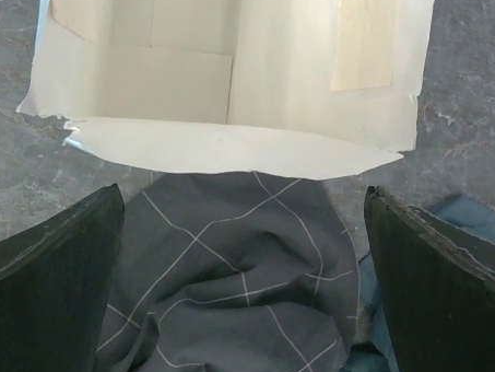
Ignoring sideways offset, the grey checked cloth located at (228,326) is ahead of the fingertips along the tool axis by 3.2 cm.
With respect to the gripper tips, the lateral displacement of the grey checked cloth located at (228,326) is 1.2 cm left.
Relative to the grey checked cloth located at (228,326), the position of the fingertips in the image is higher.
